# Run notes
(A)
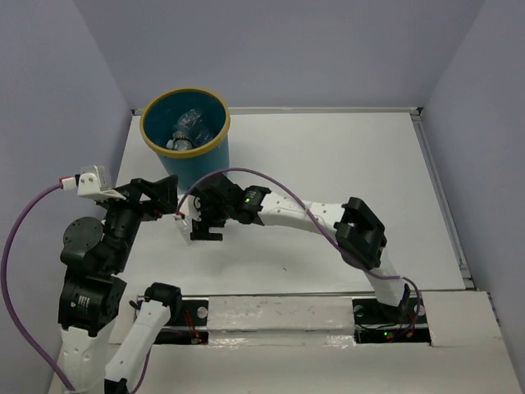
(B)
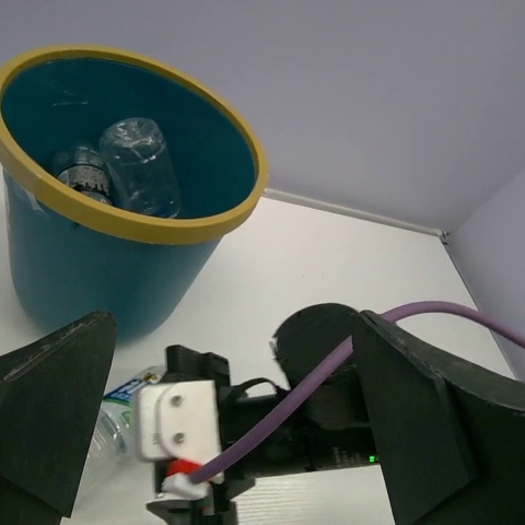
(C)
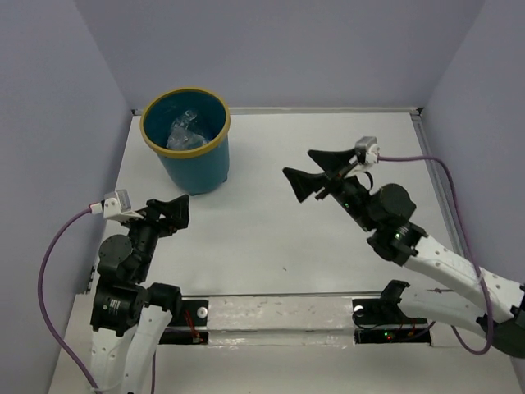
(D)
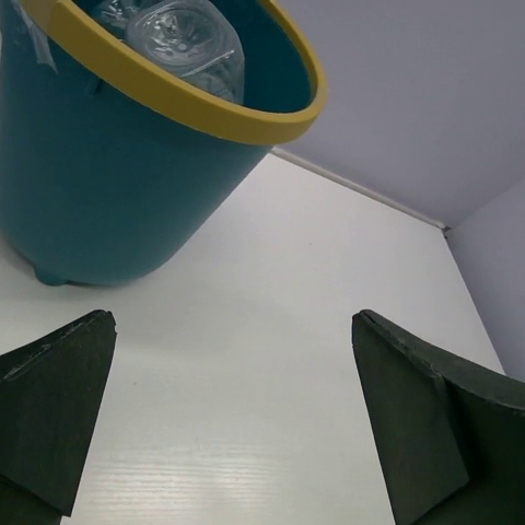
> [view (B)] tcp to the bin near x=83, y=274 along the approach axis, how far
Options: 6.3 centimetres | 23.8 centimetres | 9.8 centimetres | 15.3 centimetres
15.3 centimetres
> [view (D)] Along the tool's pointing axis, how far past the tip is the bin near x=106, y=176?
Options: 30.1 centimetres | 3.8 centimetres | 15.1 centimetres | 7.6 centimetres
15.1 centimetres
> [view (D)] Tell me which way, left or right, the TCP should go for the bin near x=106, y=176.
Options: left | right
left
